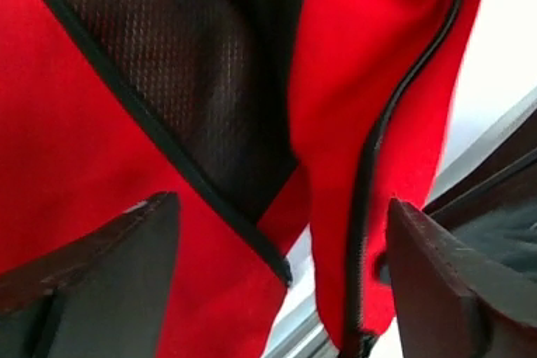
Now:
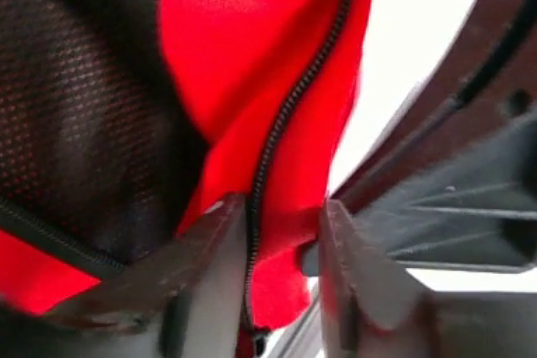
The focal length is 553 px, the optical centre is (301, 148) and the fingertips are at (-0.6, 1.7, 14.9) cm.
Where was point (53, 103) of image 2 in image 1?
[212, 72]
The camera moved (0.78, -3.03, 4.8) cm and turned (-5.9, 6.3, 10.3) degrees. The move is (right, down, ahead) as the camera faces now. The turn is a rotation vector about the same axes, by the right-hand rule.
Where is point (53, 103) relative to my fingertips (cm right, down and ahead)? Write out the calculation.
In image 1: (212, 72)
Lens distortion: small
With the camera's turn undone = (212, 72) rotated by (5.9, -6.3, -10.3) degrees = (128, 34)
Disparity in x = 128 - 53 = 75 px
Pixels from centre = 128 - 301 = -173 px
Depth = (focal length * move right - pixels from centre * move ahead) / disparity = (553 * 0.78 - (-173) * 4.8) / 75 = (431.34 - (-830.4)) / 75 = 1261.74 / 75 = 16.8 cm
Right of the camera = (x - centre x) * depth / focal length = (53 - 301) * 16.8 / 553 = -7.5 cm
Down from the camera = (y - centre y) * depth / focal length = (103 - 148) * 16.8 / 553 = -1.4 cm
Offset = (right, down, depth) - fingertips = (-7.5, -1.4, 16.8) - (-0.6, 1.7, 14.9) = (-6.9, -3.1, 1.9) cm
If I closed now, would that point be between the fingertips? no
